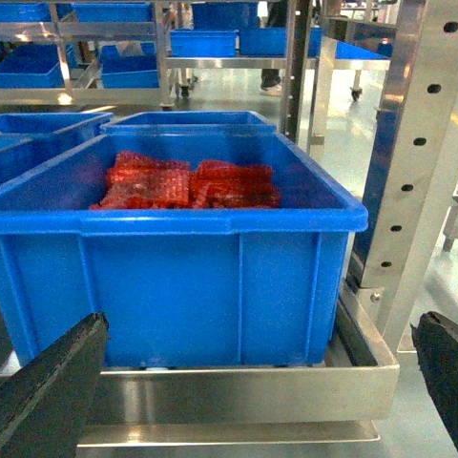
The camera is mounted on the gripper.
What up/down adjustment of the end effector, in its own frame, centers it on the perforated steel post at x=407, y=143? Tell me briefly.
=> Move the gripper 1.6 inches down.
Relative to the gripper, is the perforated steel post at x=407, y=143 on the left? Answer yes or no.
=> no
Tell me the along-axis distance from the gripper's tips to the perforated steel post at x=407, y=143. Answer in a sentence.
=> Counting only the direction the gripper points, the perforated steel post at x=407, y=143 is ahead of the jaw tips by 11.9 inches.
